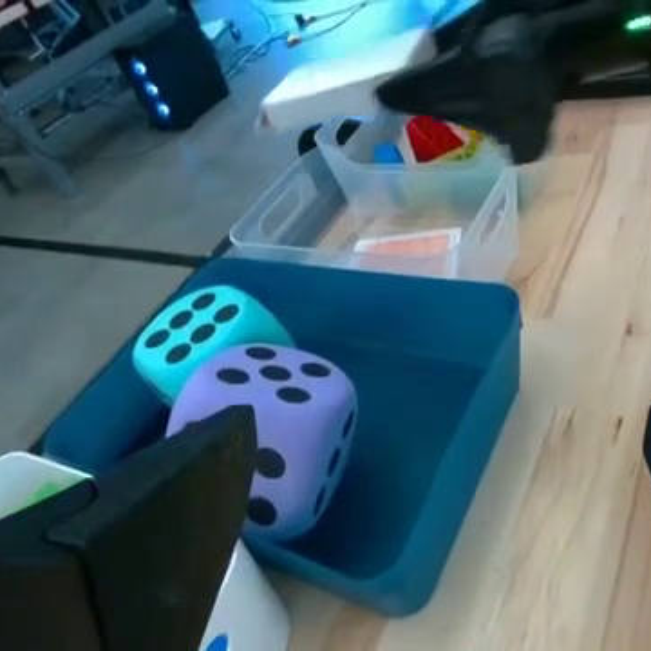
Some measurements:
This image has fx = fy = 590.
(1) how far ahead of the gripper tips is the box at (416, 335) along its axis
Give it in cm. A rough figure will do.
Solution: 28 centimetres more.
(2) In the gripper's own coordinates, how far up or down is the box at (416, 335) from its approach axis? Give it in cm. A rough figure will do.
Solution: Move 9 centimetres down.
